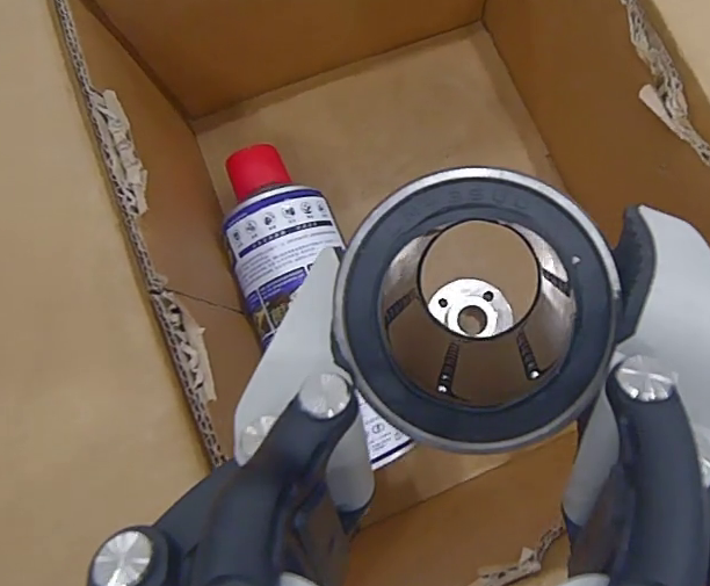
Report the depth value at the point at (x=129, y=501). about 20.1 centimeters
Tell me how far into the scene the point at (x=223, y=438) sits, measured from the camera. about 21.9 centimeters
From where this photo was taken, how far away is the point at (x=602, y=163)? about 29.6 centimeters
